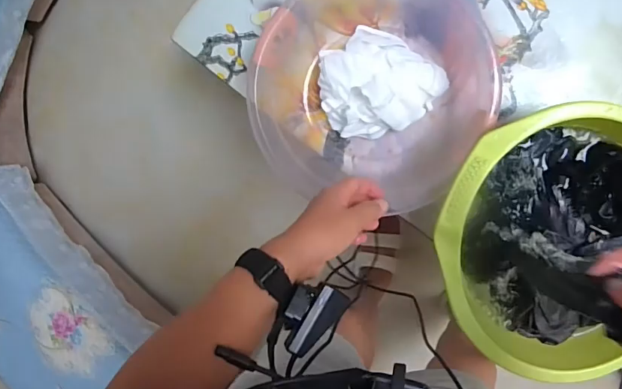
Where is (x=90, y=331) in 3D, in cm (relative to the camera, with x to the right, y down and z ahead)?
(-52.0, 28.9, 93.2)

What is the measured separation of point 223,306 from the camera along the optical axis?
14.04 inches

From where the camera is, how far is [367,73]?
66.7cm

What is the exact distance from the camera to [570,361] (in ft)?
1.89

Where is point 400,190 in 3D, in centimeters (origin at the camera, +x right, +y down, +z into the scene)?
(14.4, -0.7, 73.7)

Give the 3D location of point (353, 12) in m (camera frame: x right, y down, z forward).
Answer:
(0.056, -0.292, 0.709)

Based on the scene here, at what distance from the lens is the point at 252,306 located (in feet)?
1.22

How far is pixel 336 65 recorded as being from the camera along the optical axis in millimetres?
682

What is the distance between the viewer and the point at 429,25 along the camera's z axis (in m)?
0.69

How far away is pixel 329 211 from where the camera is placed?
437mm

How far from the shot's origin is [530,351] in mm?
592

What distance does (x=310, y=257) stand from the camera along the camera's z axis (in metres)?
0.41
